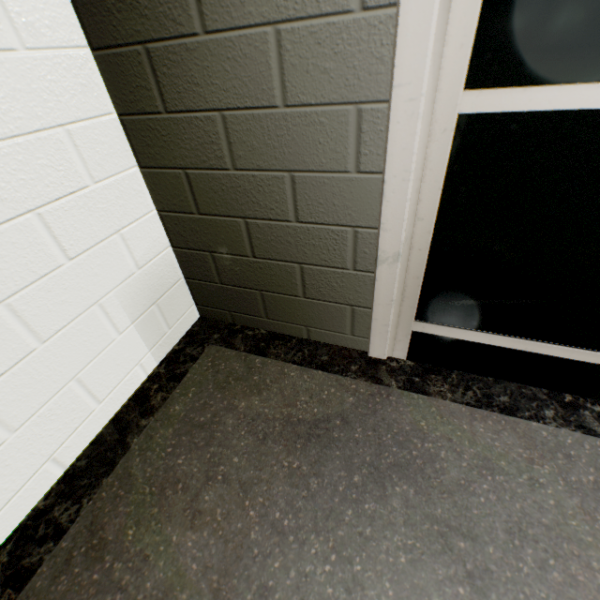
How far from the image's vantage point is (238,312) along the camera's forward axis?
145 cm

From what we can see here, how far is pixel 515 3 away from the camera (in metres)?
0.68

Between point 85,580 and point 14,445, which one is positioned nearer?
point 85,580

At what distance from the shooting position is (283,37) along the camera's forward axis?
2.35ft

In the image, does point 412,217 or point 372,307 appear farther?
point 372,307

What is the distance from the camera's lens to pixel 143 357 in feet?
4.18

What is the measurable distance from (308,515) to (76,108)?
137 centimetres

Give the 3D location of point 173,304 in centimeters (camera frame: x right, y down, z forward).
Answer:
(-58, 2, 139)

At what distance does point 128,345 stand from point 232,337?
44 centimetres

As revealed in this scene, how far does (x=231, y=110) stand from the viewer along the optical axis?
0.86 m

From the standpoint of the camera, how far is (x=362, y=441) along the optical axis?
1014mm

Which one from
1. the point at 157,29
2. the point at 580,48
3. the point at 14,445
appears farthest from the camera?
the point at 14,445

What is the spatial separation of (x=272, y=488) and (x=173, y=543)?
30 cm

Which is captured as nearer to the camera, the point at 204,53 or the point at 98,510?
the point at 204,53

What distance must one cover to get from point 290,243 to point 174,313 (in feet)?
2.27

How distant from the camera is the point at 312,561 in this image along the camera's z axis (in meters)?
0.79

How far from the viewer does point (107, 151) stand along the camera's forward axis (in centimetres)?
99

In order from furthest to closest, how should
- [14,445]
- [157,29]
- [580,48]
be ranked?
[14,445], [157,29], [580,48]

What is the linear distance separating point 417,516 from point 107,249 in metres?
1.29

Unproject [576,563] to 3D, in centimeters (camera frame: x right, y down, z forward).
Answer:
(68, 65, 74)

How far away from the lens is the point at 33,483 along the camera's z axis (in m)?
0.94

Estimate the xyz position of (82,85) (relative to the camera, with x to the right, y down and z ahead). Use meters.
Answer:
(-0.65, -0.63, 0.89)

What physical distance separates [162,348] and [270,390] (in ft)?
1.82
